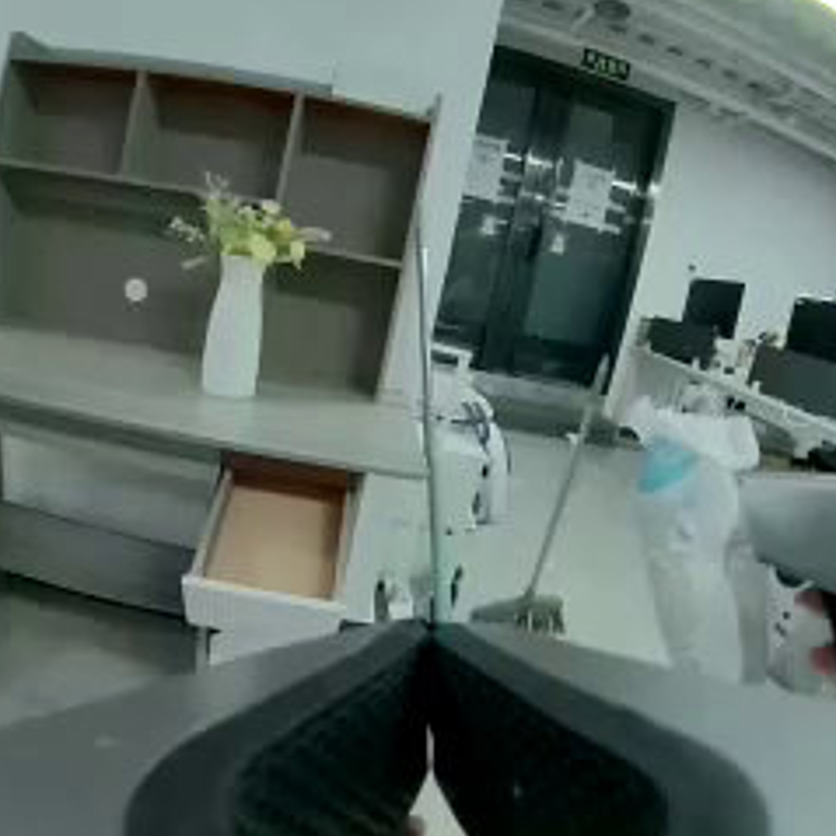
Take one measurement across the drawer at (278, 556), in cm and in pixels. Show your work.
Real span ≈ 20.5 cm
Endpoints: (201, 543), (345, 568)
Apparent span = √((345 − 201)² + (568 − 543)²) = 146 px
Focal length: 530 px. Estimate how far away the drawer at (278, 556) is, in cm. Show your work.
Distance from the camera = focal length × real span ÷ apparent span = 530 × 20.5 ÷ 146 = 74.4 cm
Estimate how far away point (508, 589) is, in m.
1.761
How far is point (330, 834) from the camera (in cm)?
6.9
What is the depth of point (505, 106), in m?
3.567
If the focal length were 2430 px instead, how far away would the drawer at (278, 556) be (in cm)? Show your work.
Distance from the camera = focal length × real span ÷ apparent span = 2430 × 20.5 ÷ 146 = 341.2 cm
